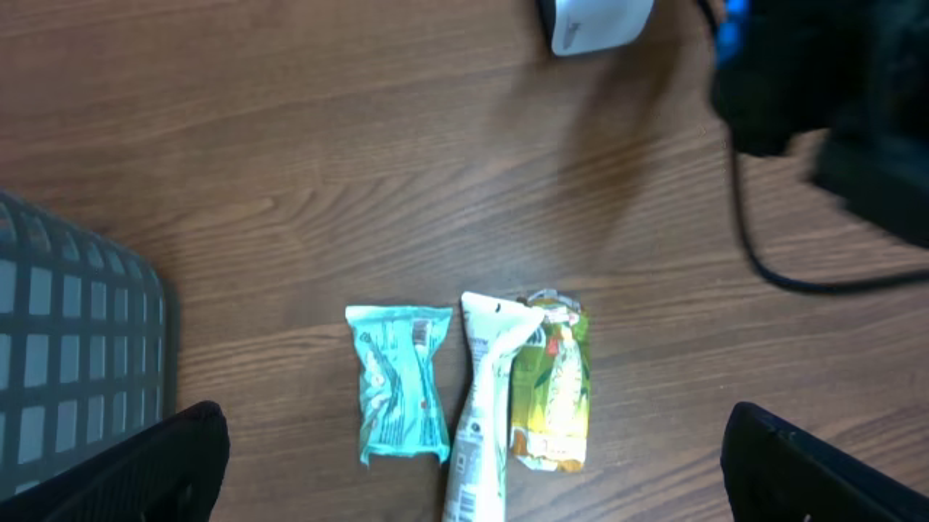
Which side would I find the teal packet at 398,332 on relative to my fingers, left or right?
left
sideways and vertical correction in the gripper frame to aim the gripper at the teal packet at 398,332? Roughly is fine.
5 cm left, 15 cm down
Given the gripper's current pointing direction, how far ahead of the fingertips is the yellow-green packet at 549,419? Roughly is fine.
20 cm
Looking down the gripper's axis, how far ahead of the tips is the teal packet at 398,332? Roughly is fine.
24 cm
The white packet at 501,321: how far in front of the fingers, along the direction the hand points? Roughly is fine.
24 cm
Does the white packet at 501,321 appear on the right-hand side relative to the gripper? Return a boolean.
true
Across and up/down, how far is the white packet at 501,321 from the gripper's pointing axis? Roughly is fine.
3 cm right, 13 cm down
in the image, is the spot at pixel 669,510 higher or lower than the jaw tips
lower
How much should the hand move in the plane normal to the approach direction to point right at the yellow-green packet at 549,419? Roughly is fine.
6 cm right, 19 cm down
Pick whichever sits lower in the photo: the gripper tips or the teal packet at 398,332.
the gripper tips
